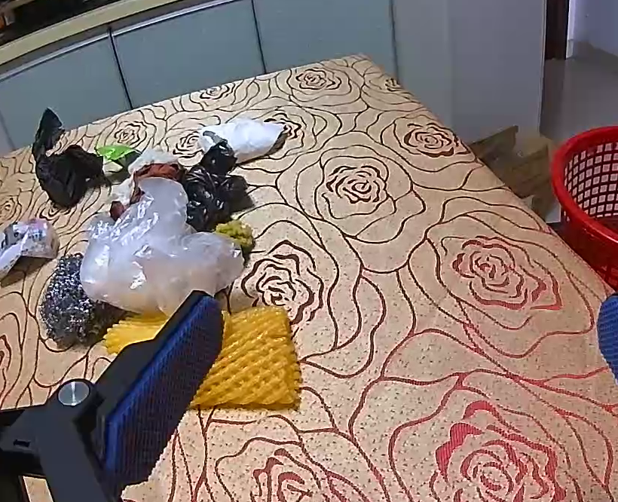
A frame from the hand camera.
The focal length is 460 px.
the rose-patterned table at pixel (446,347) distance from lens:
10.1 inches.
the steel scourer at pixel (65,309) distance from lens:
11.5 inches.
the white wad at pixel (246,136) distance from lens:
17.3 inches.
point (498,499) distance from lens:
7.2 inches.
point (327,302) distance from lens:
11.8 inches.
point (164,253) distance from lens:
9.8 inches.
